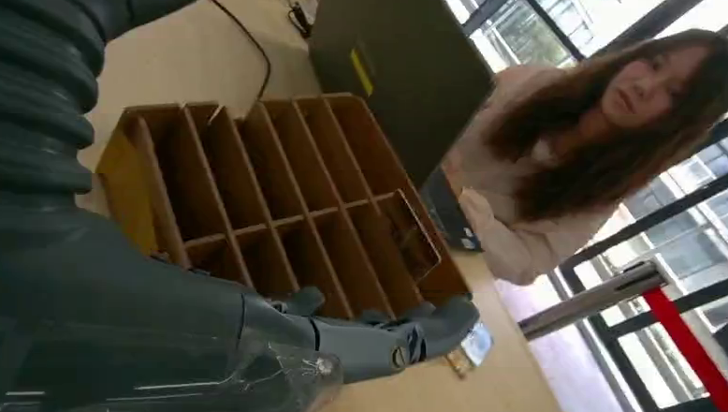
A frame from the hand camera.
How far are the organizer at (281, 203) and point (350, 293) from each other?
Just about 3.0 inches.
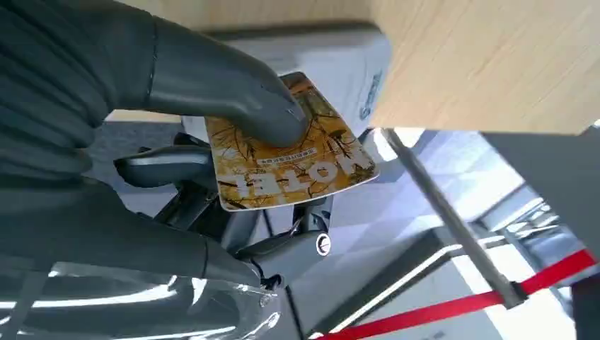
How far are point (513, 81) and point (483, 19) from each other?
Just about 3.9 inches.
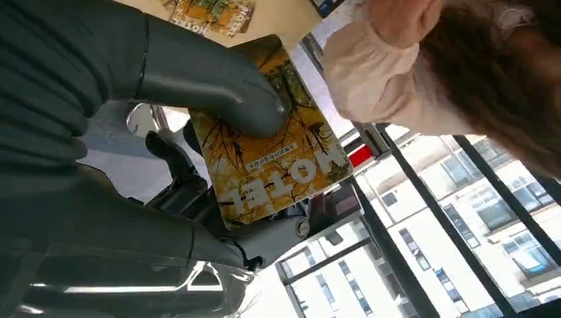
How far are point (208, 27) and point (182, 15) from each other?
Just about 1.7 inches.
